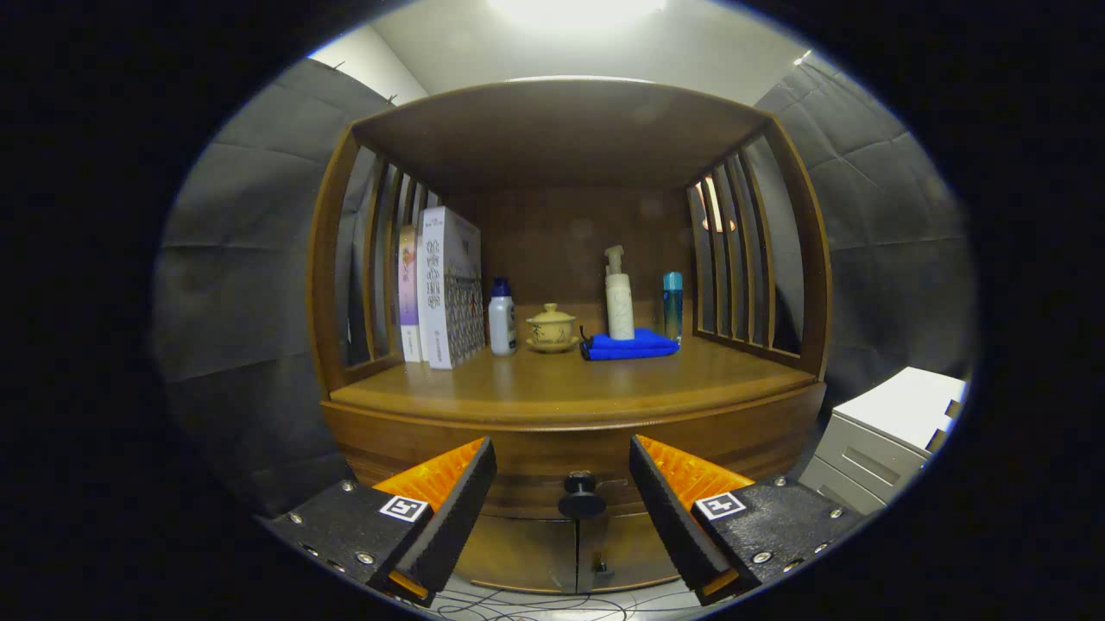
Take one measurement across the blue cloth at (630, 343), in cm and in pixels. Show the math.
True size ≈ 13.7 cm
Edges: (581, 347), (673, 341)
Size in pixels = √((673 - 581)² + (347 - 341)²) = 92 px
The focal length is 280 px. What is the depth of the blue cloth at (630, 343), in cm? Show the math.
Depth = focal length × true size / size in pixels = 280 × 13.7 / 92 = 41.7 cm
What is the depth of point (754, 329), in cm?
34.8
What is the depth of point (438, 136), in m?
0.281
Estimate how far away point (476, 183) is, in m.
0.475
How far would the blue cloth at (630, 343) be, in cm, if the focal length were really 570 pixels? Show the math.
Depth = focal length × true size / size in pixels = 570 × 13.7 / 92 = 84.9 cm
